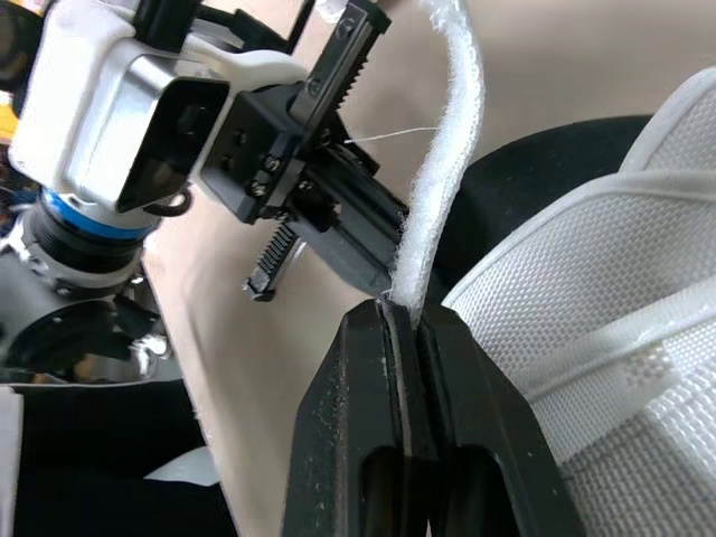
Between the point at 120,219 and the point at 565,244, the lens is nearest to the point at 565,244.
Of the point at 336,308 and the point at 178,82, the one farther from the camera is the point at 336,308.
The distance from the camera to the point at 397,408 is 0.06 m.
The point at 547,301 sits 0.10 m from the camera.
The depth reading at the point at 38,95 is 0.11 m.
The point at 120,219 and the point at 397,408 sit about 0.22 m from each other.
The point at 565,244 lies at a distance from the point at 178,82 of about 0.10 m.
